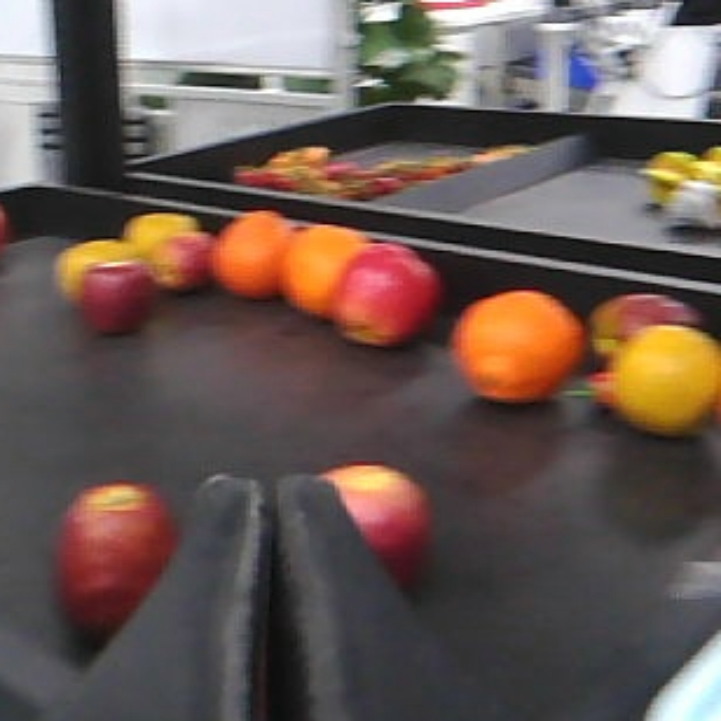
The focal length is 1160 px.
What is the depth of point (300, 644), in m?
0.089
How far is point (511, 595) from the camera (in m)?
0.661
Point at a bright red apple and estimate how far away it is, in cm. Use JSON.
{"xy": [382, 499], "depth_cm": 63.9}
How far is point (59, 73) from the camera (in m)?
1.565
